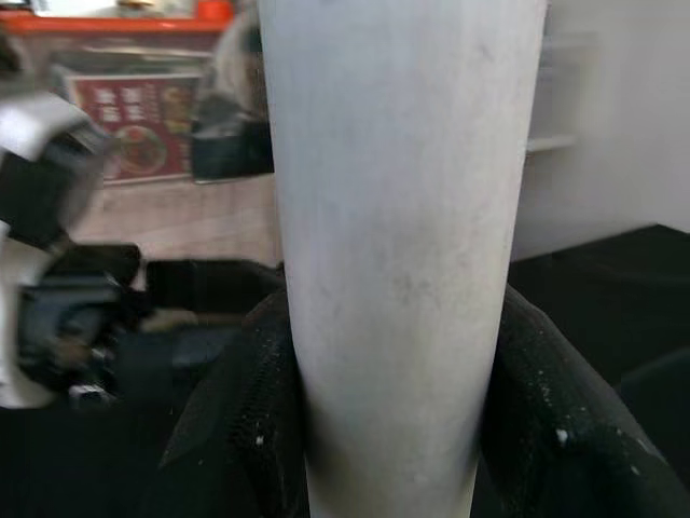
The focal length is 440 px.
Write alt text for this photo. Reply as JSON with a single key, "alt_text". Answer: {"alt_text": "Close-up of a pale grey cylindrical object held between black gripper fingers, with a blurry robotic device and a red poster in the background."}
Report the depth value at the point at pixel [399, 216]. Answer in cm. Roughly is fine. Number only. Answer: 5
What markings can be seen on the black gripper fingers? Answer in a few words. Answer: Small whitish specks.
Can you tell how far the point at [267, 349] is from the camera in cm? Roughly is fine. Number only. Answer: 7
Let me know the depth of the point at [50, 244]. Answer in cm. Roughly is fine. Number only. Answer: 16
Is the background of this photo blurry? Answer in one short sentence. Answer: Yes, the background is blurry.
